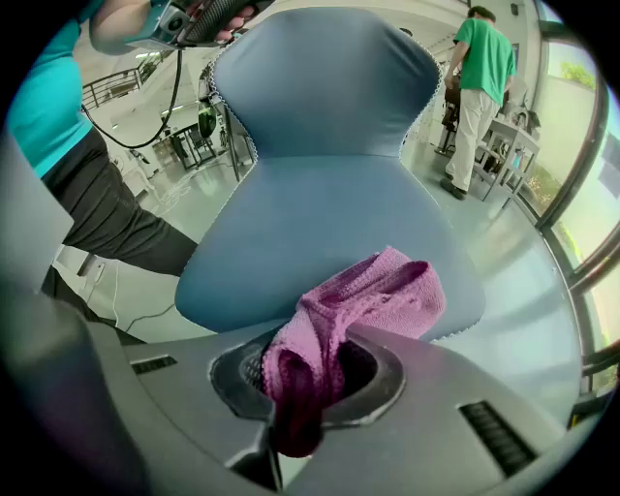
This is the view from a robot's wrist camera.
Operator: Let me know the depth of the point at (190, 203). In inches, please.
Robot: 45.3 in
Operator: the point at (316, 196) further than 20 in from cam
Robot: No
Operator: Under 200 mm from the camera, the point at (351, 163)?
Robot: No
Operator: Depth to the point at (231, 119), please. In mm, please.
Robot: 842 mm
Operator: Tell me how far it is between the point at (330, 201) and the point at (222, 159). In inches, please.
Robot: 105.4 in
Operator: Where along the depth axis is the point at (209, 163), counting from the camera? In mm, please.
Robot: 1952 mm
